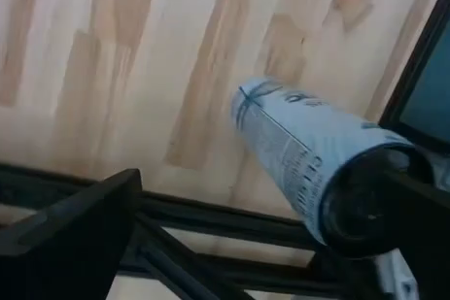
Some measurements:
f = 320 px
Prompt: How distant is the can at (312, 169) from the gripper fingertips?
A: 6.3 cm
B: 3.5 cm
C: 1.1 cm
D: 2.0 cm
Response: B: 3.5 cm

